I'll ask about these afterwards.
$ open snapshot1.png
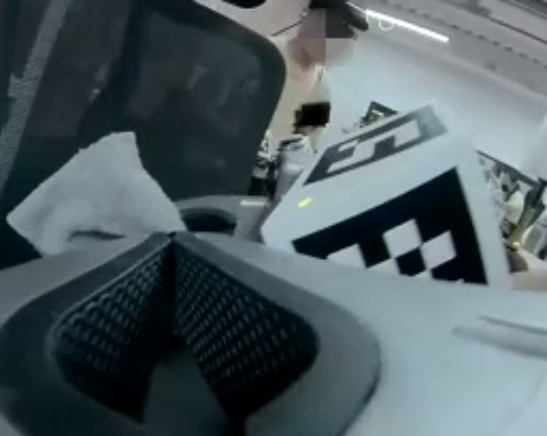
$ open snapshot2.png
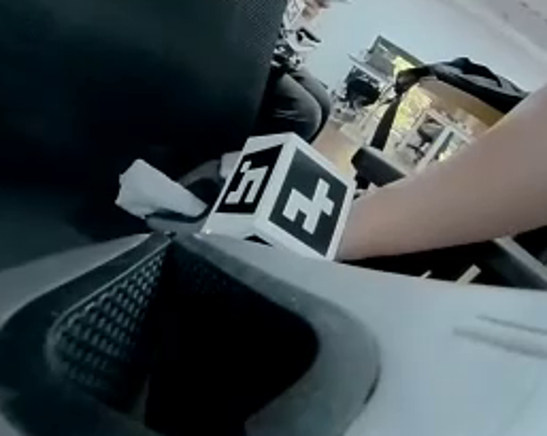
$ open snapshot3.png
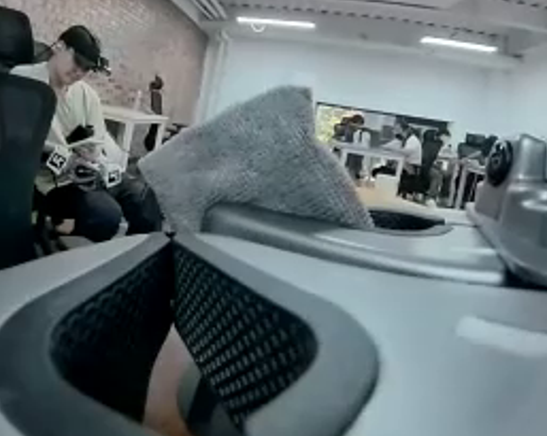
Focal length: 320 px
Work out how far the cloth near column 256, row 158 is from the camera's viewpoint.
12.9 centimeters

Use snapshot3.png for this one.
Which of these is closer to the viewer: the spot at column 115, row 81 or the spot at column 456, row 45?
the spot at column 115, row 81

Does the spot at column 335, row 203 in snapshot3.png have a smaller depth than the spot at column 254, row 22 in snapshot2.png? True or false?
true

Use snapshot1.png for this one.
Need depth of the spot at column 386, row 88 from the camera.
499.8 centimeters

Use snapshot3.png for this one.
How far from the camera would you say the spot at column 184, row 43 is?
462.0 centimeters

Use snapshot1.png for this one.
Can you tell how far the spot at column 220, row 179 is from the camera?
53.6 centimeters

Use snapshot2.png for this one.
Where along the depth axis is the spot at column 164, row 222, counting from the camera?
30.9 centimeters

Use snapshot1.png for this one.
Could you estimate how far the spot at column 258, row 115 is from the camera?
56.8 centimeters

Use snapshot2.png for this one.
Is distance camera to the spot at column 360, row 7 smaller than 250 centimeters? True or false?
false

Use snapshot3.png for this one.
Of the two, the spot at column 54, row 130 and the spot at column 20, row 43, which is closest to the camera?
the spot at column 20, row 43

